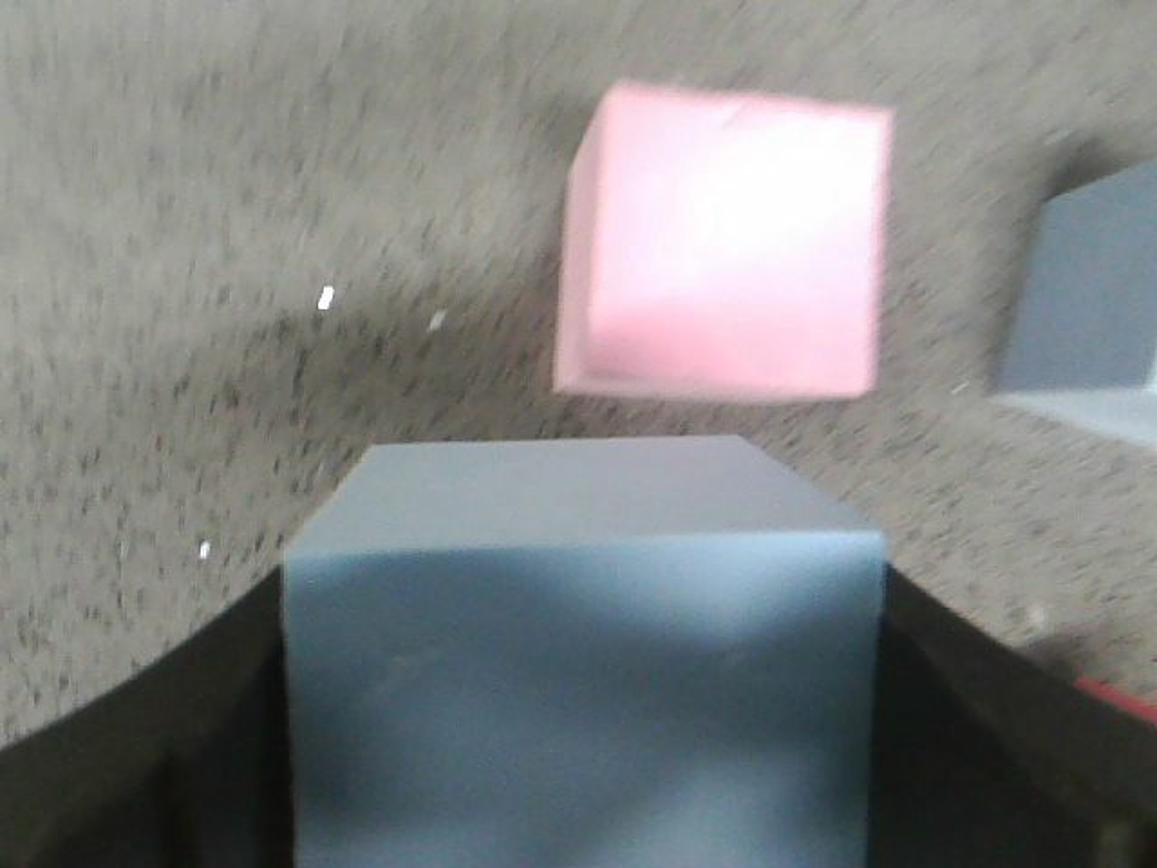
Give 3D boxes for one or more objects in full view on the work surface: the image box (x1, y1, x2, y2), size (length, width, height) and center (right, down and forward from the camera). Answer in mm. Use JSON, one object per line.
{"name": "pink block", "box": [555, 81, 891, 400], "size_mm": [65, 65, 61], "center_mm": [30, -41, 217]}

